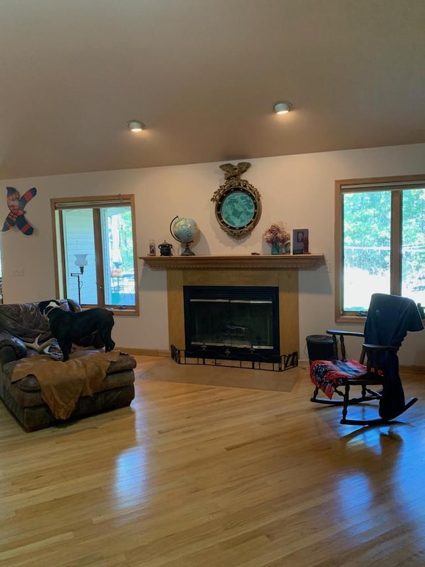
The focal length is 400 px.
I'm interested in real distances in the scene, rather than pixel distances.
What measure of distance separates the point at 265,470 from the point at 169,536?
801mm

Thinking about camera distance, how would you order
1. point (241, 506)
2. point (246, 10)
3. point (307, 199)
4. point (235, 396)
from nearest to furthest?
point (241, 506)
point (246, 10)
point (235, 396)
point (307, 199)

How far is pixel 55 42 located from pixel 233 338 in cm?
356

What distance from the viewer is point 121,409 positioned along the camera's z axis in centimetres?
358

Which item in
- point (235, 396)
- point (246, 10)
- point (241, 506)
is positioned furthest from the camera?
point (235, 396)

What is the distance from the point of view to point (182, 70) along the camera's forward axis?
344 cm

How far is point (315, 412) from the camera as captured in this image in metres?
3.42

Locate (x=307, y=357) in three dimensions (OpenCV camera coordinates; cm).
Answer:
(113, 88, 473)

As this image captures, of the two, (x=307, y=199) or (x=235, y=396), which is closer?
(x=235, y=396)

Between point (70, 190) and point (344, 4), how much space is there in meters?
4.00

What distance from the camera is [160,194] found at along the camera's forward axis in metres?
5.13

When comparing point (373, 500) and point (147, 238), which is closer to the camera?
point (373, 500)

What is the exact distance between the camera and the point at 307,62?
326 centimetres

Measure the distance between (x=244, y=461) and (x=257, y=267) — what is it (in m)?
2.54

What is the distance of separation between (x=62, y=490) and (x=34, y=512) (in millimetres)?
209

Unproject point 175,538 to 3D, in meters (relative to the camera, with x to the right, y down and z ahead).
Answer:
(-0.18, 1.25, 1.97)

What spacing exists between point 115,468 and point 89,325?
1.51 meters

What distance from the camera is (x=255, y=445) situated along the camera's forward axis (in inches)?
113

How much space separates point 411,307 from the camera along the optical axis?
302 cm

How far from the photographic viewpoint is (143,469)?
2.59 meters

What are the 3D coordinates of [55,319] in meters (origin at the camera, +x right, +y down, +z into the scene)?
(-1.42, 0.32, 3.60)

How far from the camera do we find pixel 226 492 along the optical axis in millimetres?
2326

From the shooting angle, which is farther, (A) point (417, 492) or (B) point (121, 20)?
(B) point (121, 20)
